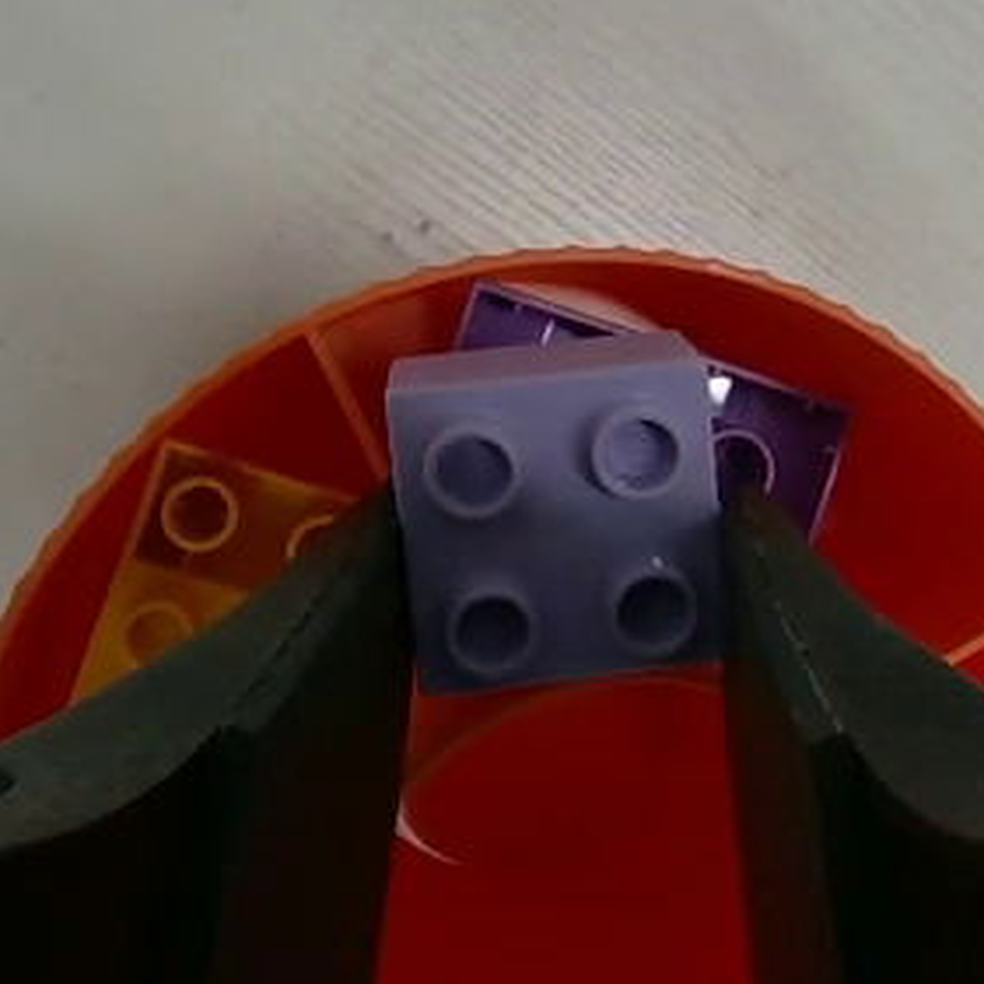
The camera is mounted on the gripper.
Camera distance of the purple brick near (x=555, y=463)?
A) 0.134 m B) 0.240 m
A
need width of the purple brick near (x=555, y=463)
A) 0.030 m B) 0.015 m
A
